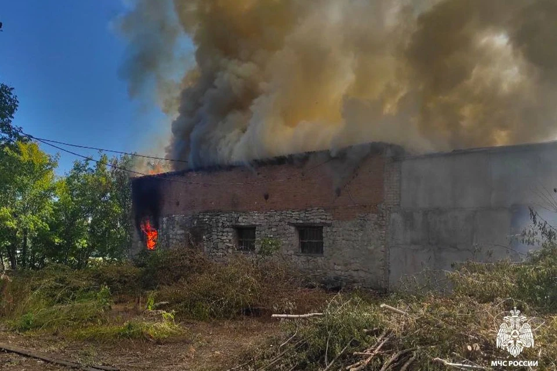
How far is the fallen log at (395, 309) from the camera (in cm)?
513.7
